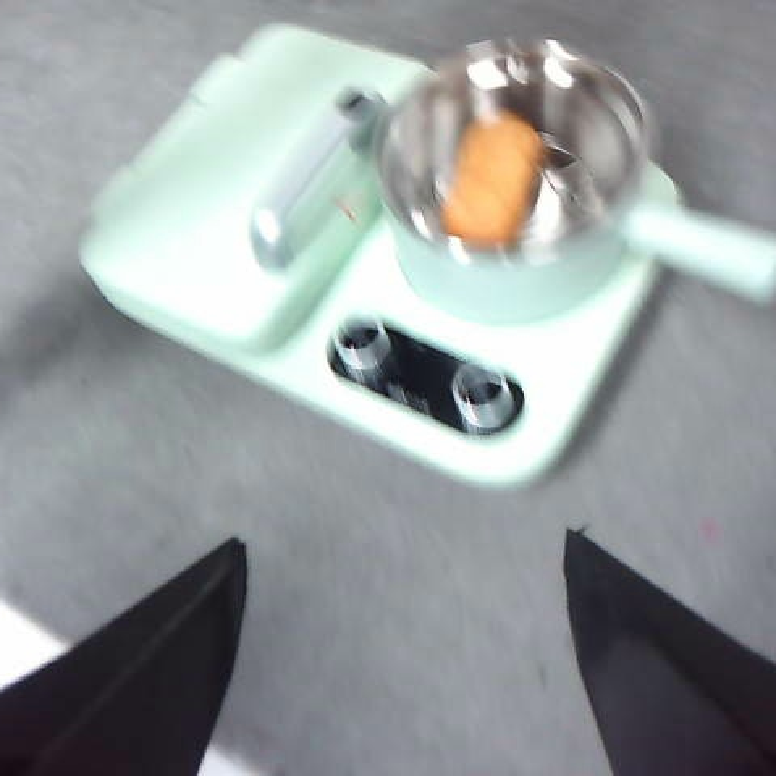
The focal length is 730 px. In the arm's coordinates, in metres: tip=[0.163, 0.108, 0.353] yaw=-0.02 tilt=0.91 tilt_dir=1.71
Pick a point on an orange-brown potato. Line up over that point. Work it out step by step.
Orange-brown potato: pixel (497, 180)
Spot straight below the gripper: (515, 734)
Error right in the picture ≈ 0.017 m, ignoring height (the point only appears left of the landing spot because of the viewpoint)
Error up in the picture ≈ 0.271 m
Picture right, in the arm's axes = (cos(yaw), sin(yaw)) = (cos(-0.02), sin(-0.02)) = (1.000, -0.020)
Picture up, in the arm's axes = (-sin(yaw), cos(yaw)) = (0.020, 1.000)
Move = error right × picture right + error up × picture up = 0.017 × (1.000, -0.020) + 0.271 × (0.020, 1.000) = (0.022, 0.271) m
Goal = tip + move = (0.163, 0.108) + (0.022, 0.271) = (0.185, 0.379) m
Distance to move = √(0.022² + 0.271²) = 0.272 m
Lined up before the move (within 0.02 m)? 0.272 ≥ 0.02, so no
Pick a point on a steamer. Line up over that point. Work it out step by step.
Steamer: pixel (518, 261)
Spot straight below the gripper: (515, 734)
Error right in the picture ≈ 0.025 m
Error up in the picture ≈ 0.219 m
Picture right, in the arm's axes = (cos(yaw), sin(yaw)) = (cos(-0.02), sin(-0.02)) = (1.000, -0.020)
Picture up, in the arm's axes = (-sin(yaw), cos(yaw)) = (0.020, 1.000)
Move = error right × picture right + error up × picture up = 0.025 × (1.000, -0.020) + 0.219 × (0.020, 1.000) = (0.029, 0.218) m
Goal = tip + move = (0.163, 0.108) + (0.029, 0.218) = (0.192, 0.326) m
Distance to move = √(0.029² + 0.218²) = 0.220 m
Lined up before the move (within 0.02 m)? 0.220 ≥ 0.02, so no
